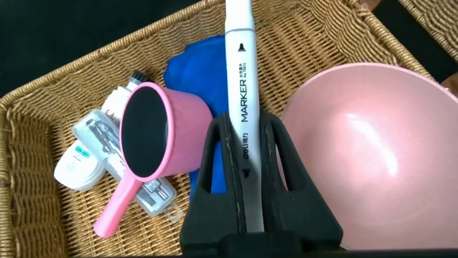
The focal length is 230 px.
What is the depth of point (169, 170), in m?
0.191
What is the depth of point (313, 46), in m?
0.288
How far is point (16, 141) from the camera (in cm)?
25.2
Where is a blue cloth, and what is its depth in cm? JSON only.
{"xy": [195, 74], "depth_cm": 25.2}
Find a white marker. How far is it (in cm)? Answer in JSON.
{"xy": [240, 35], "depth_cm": 10.8}
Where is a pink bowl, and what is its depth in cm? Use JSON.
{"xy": [369, 118], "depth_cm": 22.3}
